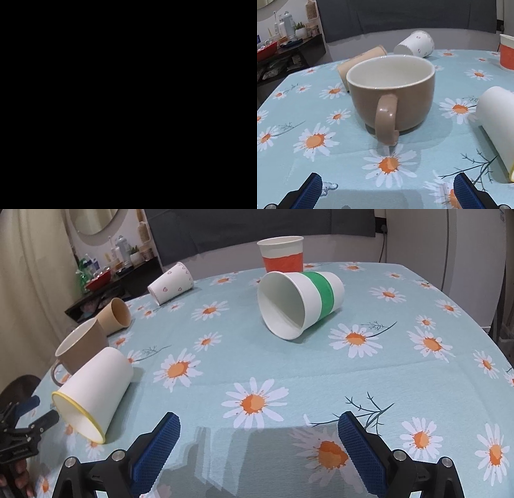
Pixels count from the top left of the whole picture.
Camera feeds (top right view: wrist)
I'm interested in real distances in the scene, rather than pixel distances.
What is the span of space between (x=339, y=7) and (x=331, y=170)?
0.96 meters

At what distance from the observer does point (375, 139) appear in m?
0.19

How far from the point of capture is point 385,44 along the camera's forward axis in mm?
972

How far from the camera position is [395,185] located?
0.13 m

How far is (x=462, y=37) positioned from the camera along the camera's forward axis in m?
0.95

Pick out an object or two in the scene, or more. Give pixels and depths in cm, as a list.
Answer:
- shelf (273, 61): 68.1 cm
- brown mug (391, 96): 14.1 cm

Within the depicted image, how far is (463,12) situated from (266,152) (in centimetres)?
116.1

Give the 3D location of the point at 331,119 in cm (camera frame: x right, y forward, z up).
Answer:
(-8.0, 23.1, -2.1)

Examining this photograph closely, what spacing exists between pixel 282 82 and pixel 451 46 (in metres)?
0.99

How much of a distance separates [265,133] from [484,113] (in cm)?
32.5

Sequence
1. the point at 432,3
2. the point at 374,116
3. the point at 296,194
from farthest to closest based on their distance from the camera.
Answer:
the point at 432,3 → the point at 374,116 → the point at 296,194

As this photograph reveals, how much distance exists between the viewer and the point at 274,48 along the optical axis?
0.71 m

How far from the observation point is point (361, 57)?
0.28 m

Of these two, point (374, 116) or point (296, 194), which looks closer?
point (296, 194)

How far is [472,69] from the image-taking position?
1.134ft

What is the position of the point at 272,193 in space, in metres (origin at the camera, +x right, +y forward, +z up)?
(-0.127, 0.130, -0.092)

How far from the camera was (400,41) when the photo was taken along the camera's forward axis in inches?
37.95

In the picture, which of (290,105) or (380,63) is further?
(290,105)
